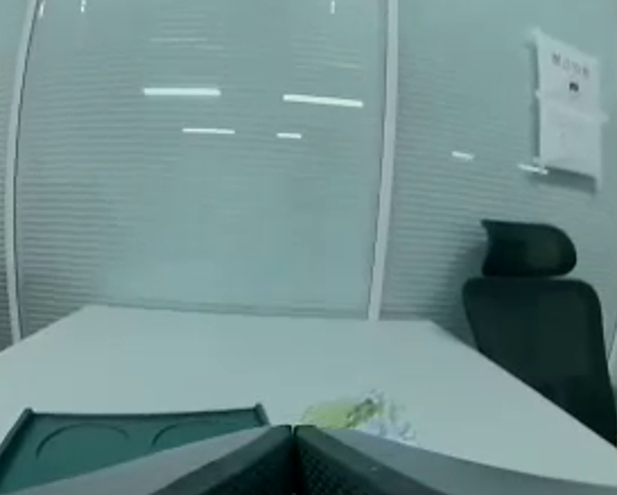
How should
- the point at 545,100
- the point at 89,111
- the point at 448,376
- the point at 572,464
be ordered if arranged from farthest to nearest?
the point at 545,100 > the point at 89,111 > the point at 448,376 > the point at 572,464

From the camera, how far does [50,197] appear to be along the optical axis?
888 mm

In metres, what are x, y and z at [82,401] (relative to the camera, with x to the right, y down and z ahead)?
(-0.341, 0.231, 0.426)

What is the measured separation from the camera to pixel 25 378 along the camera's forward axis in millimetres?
452

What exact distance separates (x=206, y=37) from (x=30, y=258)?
880 millimetres

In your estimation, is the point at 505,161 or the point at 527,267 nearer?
the point at 527,267

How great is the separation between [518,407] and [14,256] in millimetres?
1384

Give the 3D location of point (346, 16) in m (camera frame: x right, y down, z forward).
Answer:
(0.123, -0.707, 0.941)

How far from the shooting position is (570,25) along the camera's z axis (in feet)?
3.42

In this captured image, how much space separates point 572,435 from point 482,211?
782mm

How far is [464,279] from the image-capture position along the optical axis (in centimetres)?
106.7

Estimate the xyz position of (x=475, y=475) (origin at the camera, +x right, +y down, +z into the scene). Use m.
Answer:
(0.039, 0.051, 0.065)

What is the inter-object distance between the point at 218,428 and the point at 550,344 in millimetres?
931

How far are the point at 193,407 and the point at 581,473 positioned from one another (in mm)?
545

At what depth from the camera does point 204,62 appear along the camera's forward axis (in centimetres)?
90.8

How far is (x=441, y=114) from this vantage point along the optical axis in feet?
3.32

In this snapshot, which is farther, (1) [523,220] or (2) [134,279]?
(1) [523,220]

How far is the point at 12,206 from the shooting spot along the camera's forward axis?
2.850ft

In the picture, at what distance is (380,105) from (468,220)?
0.46 meters

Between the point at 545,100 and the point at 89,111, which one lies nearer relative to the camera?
the point at 89,111

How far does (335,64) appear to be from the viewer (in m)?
0.95

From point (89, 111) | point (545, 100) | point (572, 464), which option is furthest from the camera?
point (545, 100)

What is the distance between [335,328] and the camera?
2.961 ft
